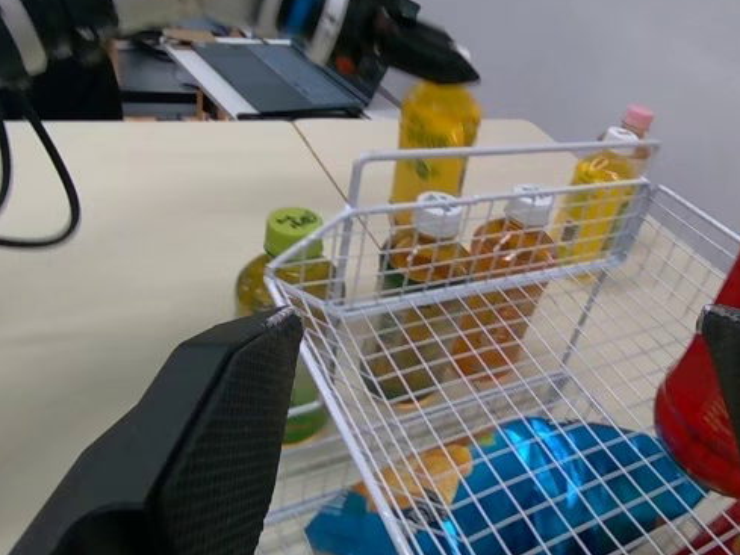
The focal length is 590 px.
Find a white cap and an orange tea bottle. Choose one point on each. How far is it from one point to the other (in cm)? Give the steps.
White cap: at (445, 221), depth ≈ 33.8 cm
Orange tea bottle: at (512, 244), depth ≈ 38.2 cm
Offset across the image ≈ 4.3 cm
Depth offset = 38.2 − 33.8 = 4.4 cm
Distance = √(offset across the image² + depth offset²) = √(4.3² + 4.4²) = 6.2 cm
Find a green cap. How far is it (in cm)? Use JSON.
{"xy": [291, 223], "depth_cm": 29.4}
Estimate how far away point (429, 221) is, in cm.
33.8
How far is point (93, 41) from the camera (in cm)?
29.7
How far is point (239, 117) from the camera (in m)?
0.99
